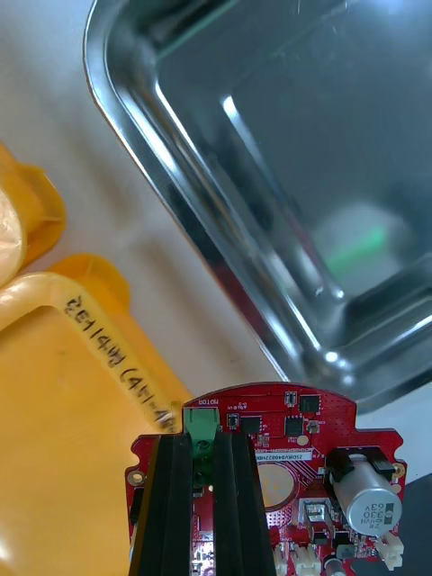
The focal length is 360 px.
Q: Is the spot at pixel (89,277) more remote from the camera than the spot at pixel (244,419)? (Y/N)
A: Y
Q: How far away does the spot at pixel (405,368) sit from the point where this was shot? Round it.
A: I'd say 21 cm.
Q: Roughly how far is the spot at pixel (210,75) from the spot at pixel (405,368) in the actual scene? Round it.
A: It's about 20 cm.
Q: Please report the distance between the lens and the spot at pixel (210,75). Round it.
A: 18 cm from the camera.
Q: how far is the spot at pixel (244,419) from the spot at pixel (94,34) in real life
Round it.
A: Best guess: 17 cm.
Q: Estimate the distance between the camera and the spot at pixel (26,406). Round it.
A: It's 24 cm away.
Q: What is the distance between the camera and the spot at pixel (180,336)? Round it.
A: Roughly 23 cm from the viewpoint.
